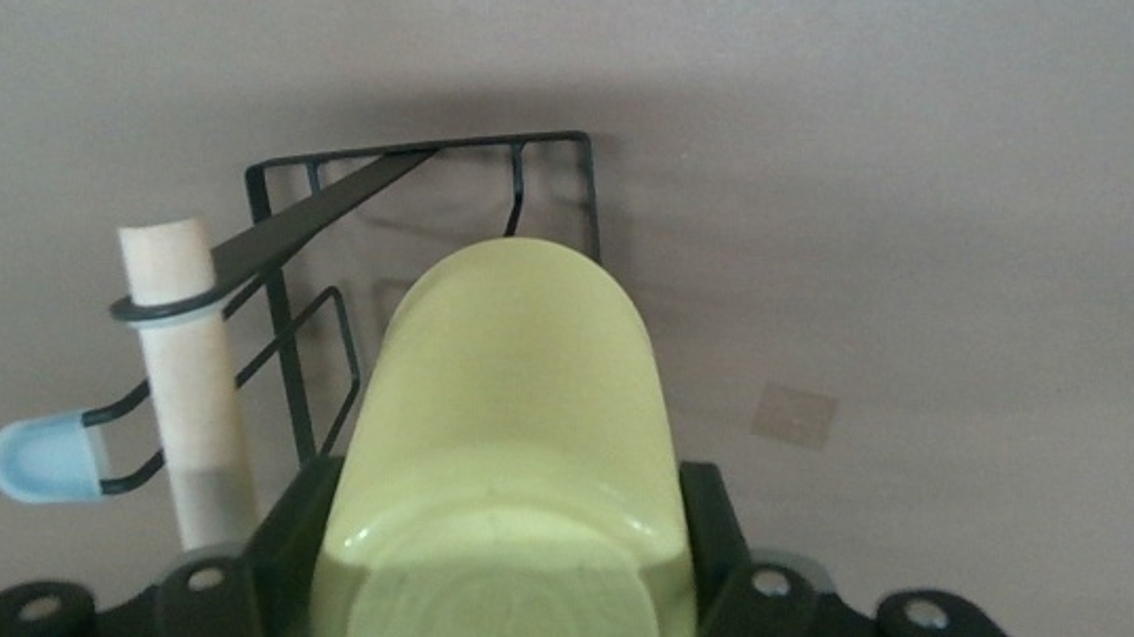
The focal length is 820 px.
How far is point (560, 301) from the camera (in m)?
0.156
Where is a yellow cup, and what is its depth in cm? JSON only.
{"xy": [508, 562], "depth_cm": 11.0}
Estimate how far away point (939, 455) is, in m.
0.319
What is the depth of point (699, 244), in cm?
30.9
